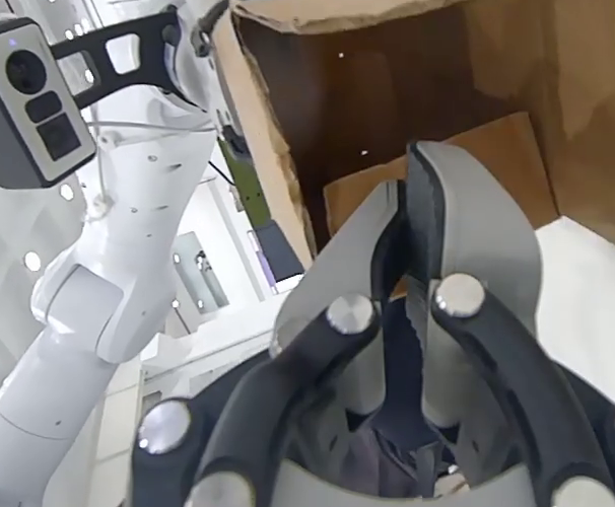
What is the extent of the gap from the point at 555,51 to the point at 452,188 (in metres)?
0.064

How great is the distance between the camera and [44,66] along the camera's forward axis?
0.243 meters

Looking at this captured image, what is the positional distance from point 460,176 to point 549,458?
0.055 meters

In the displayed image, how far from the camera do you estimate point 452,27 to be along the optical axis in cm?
16.0

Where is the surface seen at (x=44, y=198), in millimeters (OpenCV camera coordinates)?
(-3442, -778, 7142)

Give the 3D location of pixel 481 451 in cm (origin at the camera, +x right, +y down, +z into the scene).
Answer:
(3.0, 3.5, 8.6)

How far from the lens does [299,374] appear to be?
0.259 ft

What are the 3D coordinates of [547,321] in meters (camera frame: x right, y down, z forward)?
(0.111, 0.034, 0.217)

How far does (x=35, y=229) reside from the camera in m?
6.863

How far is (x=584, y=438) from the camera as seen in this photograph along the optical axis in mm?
61

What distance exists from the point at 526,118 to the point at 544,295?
0.097 m

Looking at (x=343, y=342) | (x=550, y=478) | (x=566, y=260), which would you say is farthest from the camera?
(x=566, y=260)

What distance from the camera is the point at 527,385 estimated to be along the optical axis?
0.067 metres

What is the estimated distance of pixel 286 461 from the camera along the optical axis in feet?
0.229

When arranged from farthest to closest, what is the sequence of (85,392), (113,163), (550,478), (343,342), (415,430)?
(415,430), (85,392), (113,163), (343,342), (550,478)

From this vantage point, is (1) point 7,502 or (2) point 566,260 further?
(1) point 7,502

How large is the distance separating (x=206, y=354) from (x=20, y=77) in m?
6.358

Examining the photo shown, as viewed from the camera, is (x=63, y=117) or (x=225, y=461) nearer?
(x=225, y=461)

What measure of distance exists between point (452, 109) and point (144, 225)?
34.0cm

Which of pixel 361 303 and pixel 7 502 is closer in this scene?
pixel 361 303

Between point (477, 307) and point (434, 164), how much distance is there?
0.035 meters

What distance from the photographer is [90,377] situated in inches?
21.55

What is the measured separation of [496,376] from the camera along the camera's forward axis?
2.76 inches
